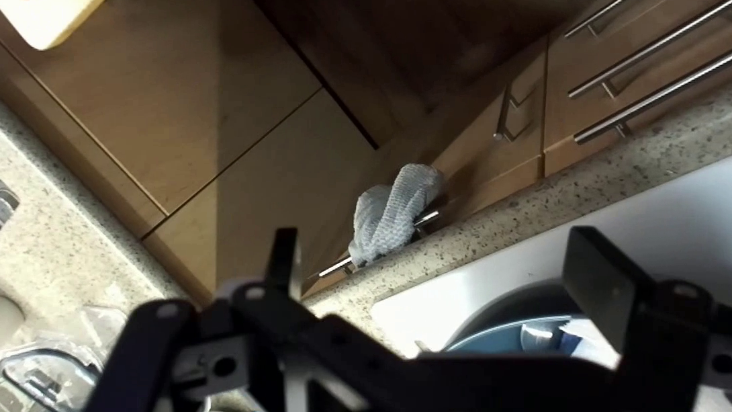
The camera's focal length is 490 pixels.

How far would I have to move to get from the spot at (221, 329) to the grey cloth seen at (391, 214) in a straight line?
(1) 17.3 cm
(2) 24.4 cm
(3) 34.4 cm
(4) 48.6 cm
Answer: 4
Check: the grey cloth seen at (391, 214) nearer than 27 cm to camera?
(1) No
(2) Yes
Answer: 1
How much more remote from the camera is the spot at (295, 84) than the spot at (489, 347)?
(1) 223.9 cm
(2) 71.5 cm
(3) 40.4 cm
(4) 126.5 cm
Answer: 2
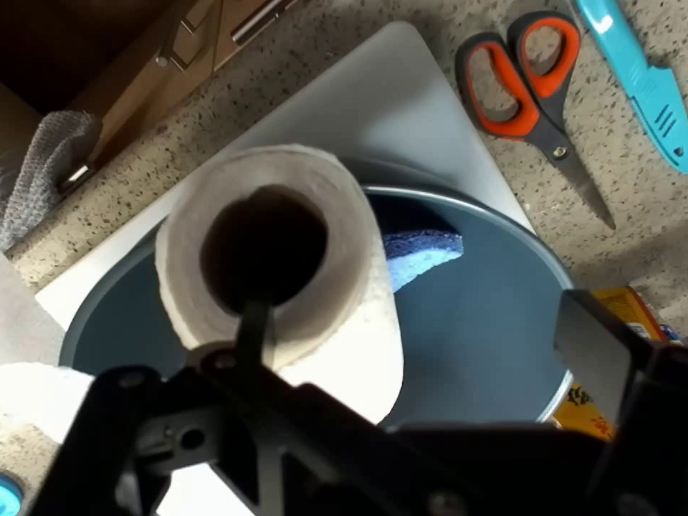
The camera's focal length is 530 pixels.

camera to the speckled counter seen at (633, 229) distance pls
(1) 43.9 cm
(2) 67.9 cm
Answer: 1
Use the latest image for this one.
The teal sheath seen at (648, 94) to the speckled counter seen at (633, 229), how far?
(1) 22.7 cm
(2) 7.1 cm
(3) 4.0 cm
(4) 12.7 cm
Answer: 4
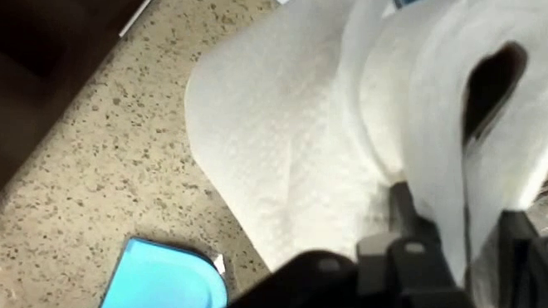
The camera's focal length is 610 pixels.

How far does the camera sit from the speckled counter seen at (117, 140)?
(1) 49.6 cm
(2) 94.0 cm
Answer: 1
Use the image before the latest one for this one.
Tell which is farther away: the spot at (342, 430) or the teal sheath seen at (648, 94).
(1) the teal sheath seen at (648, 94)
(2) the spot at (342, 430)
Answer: 1
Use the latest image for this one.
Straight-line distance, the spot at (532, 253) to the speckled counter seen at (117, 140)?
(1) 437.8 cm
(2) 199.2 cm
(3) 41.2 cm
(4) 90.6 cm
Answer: 3
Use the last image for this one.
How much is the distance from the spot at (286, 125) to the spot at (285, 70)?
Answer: 1.9 cm
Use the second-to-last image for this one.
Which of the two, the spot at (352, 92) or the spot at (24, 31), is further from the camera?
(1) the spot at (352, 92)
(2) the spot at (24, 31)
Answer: 2
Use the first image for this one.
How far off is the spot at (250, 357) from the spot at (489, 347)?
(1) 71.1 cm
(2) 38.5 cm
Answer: 2
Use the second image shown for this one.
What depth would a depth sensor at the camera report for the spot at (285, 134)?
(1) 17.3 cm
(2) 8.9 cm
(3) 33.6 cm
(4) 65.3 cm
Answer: 3
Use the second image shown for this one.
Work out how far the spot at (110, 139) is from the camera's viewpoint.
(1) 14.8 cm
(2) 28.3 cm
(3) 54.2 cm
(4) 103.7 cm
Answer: 3
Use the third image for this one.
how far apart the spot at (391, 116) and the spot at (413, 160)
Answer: 1.7 cm
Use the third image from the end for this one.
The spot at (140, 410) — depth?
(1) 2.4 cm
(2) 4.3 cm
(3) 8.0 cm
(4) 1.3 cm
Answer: 3
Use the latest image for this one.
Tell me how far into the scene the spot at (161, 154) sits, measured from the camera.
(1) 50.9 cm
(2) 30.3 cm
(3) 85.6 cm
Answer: 1
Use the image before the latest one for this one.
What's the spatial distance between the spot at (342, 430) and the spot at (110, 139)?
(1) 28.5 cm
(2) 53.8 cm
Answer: 2
